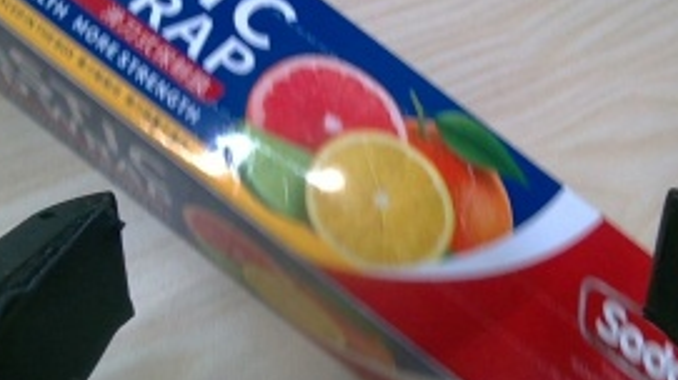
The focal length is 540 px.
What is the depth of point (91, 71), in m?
0.105
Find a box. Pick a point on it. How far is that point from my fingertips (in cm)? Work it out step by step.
Where the fingertips would meet: pixel (382, 206), depth ≈ 11.2 cm
Box: pixel (389, 226), depth ≈ 10.8 cm
Forward = object depth − fingertip depth = 10.8 − 11.2 = -0.4 cm
Right of the fingertips ≈ 0.1 cm
Down from the fingertips ≈ 0.4 cm
Distance = √(forward² + right² + down²) = √((-0.4)² + 0.1² + 0.4²) = 0.6 cm
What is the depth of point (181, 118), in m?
0.105
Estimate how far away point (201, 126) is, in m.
0.106
